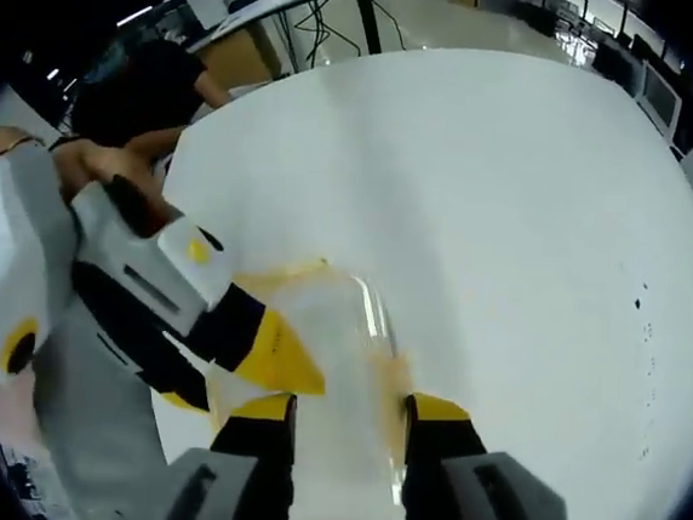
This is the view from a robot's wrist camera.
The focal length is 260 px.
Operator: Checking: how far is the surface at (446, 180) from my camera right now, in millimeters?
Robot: about 229mm
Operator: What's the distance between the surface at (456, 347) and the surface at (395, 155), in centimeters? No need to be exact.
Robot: about 19cm
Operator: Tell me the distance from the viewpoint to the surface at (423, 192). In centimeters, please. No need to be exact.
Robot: about 23cm
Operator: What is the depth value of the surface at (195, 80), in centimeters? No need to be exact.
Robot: about 58cm
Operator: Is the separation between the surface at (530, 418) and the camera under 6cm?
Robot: no
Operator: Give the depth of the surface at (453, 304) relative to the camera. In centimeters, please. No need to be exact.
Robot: about 19cm
